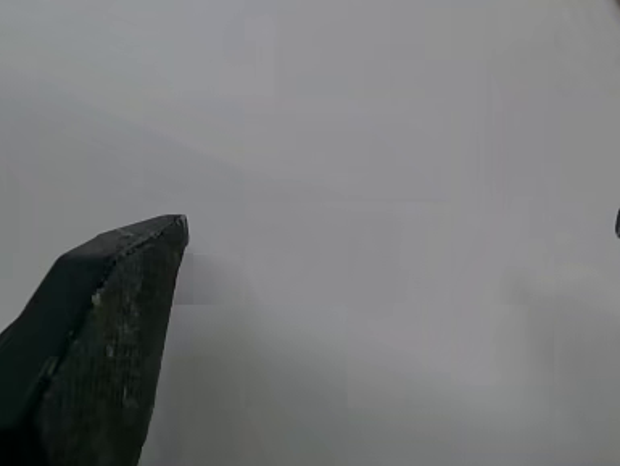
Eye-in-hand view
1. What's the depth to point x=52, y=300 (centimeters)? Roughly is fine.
That's 7 centimeters.
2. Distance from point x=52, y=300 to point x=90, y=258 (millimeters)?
8 millimeters or so.
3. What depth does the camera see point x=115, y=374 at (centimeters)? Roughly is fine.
I'd estimate 8 centimeters.
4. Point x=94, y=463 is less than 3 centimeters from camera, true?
nope
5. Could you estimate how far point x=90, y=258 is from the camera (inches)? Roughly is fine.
The camera is 3 inches from point x=90, y=258.
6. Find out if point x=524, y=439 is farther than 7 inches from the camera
nope
